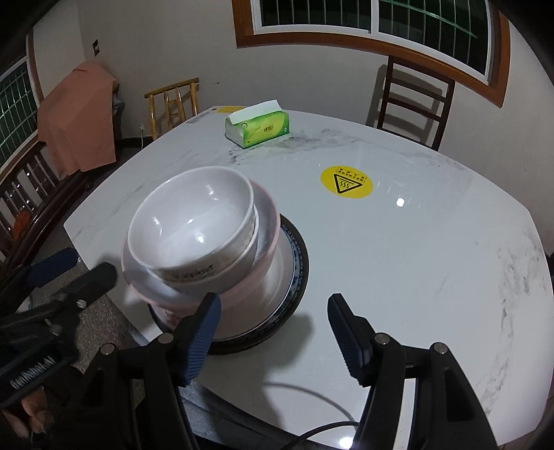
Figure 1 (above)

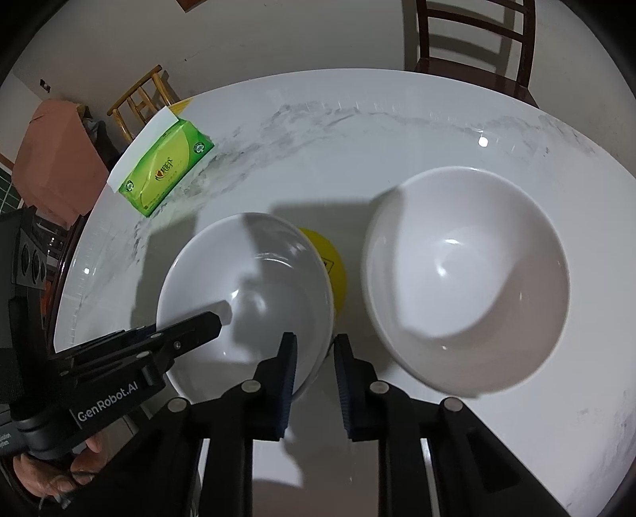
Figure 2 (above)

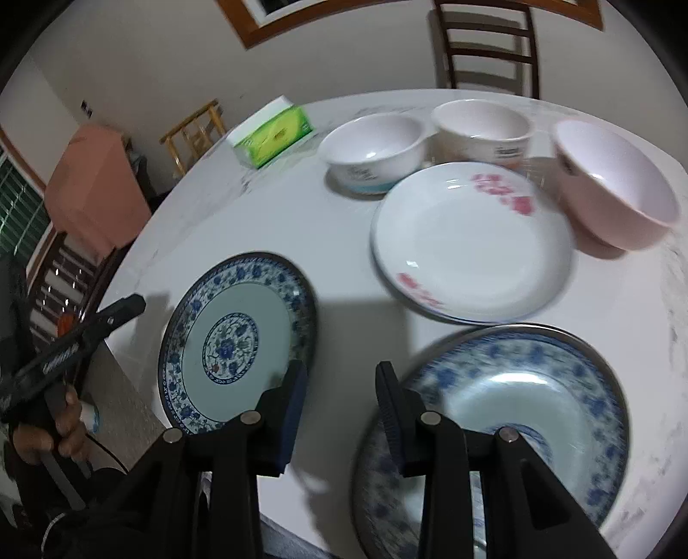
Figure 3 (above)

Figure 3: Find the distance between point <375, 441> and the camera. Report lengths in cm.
About 14.0 centimetres

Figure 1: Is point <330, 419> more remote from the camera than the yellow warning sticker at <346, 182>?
No

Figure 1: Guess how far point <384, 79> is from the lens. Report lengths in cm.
About 73.5 centimetres

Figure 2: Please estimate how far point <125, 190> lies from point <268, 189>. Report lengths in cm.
About 20.4 centimetres

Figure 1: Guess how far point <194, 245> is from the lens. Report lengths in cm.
About 20.8 centimetres

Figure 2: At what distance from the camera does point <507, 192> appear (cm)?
About 9.7 centimetres

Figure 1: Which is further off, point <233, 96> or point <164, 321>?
Point <233, 96>

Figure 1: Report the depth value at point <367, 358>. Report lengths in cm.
About 6.7 centimetres

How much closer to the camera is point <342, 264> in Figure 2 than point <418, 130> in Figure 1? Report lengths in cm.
66.9 centimetres

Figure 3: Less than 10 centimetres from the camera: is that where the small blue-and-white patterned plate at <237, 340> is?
No

